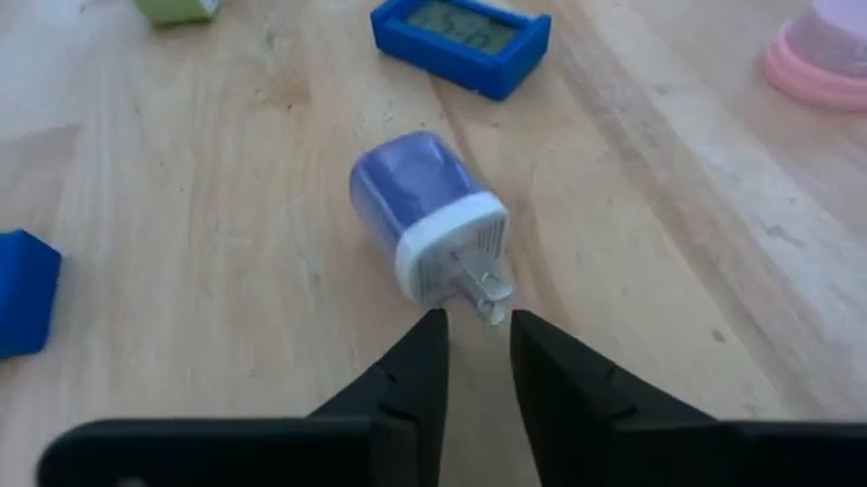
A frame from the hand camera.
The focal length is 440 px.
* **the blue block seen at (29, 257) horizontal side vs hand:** left
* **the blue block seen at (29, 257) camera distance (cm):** 12.6
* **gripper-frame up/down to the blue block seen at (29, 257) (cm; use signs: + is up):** 1.0
